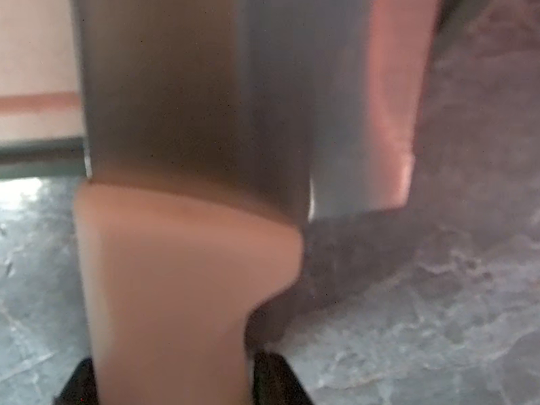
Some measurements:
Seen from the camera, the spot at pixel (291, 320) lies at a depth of 10 cm.
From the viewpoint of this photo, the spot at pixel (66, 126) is 7 cm away.
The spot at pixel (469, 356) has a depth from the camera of 12 cm.
